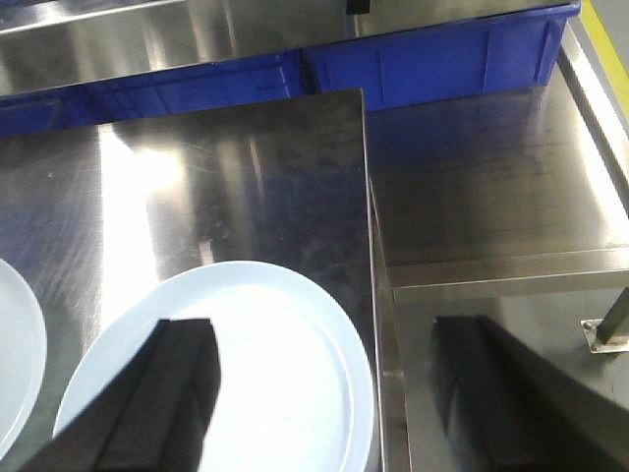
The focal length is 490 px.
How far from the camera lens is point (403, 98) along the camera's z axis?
3.319 ft

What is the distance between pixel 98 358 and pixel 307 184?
0.188 meters

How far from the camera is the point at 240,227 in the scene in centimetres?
36.9

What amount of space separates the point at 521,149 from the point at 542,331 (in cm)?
40.2

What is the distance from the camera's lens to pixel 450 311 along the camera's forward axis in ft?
3.551

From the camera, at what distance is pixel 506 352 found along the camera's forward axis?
95 millimetres

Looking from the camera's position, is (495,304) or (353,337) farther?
(495,304)

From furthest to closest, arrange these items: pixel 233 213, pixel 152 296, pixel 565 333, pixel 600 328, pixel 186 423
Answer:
pixel 565 333, pixel 600 328, pixel 233 213, pixel 152 296, pixel 186 423

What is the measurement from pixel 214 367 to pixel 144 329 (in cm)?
23.3

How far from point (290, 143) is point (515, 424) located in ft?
1.153

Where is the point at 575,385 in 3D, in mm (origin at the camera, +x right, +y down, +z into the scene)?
(45, 29, 85)

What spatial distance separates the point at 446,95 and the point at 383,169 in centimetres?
21.9

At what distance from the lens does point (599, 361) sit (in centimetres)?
97.4

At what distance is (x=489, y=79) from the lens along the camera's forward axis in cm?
97.1

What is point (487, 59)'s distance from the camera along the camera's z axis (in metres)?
0.927

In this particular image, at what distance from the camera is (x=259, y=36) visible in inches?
15.92

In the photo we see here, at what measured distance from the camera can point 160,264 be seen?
0.362 m

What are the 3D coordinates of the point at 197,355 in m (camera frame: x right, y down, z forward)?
(-0.024, 0.028, 0.097)

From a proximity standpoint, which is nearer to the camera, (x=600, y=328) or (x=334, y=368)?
(x=334, y=368)

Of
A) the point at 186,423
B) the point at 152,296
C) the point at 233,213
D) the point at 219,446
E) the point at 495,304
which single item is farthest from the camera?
the point at 495,304

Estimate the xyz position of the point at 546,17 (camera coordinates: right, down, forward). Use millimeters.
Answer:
(399, -345, 854)

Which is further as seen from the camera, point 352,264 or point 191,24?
point 191,24

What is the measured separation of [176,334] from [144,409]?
2.1cm
